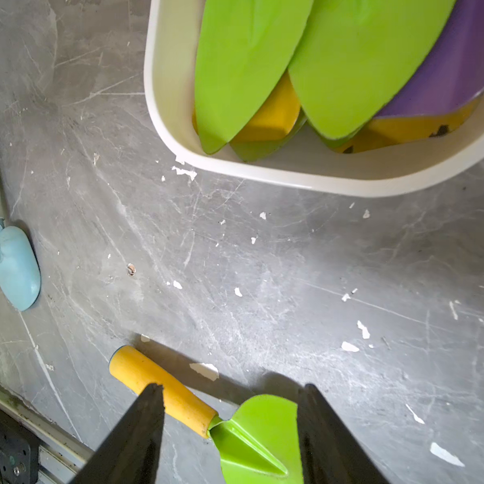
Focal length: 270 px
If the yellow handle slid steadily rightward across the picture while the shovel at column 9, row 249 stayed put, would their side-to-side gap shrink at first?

No

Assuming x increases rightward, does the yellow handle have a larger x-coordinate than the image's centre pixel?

No

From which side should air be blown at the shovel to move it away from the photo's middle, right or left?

Right

